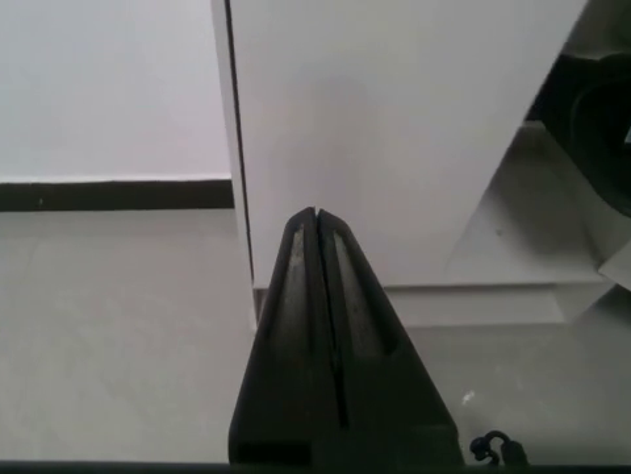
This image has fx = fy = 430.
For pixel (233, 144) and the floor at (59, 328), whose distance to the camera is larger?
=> the floor at (59, 328)
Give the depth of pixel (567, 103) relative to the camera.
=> 300mm
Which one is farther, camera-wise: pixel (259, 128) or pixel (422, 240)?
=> pixel (422, 240)
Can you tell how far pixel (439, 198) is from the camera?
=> 334mm
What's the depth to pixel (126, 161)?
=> 511mm
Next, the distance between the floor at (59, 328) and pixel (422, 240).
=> 416mm
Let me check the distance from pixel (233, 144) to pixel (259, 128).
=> 22mm
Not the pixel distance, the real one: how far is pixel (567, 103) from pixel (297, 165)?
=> 184mm
